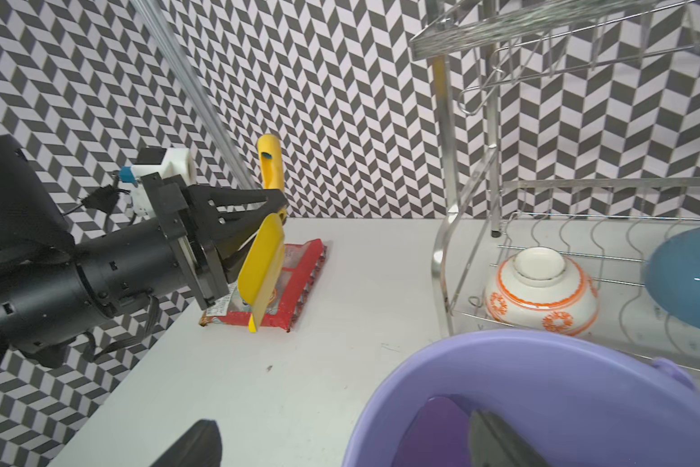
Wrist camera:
Tell me the gap between the fingertips and the bucket at (619, 425).
a. 212 millimetres b. 430 millimetres
Answer:
a. 212 millimetres
